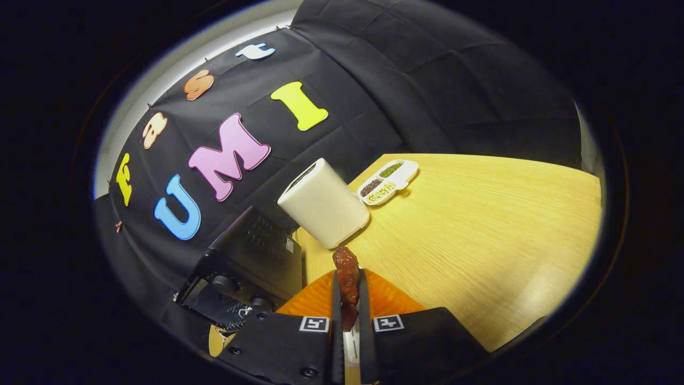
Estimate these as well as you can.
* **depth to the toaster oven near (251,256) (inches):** 9.3
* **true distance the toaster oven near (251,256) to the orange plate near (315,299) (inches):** 8.0
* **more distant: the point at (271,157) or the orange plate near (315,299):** point at (271,157)
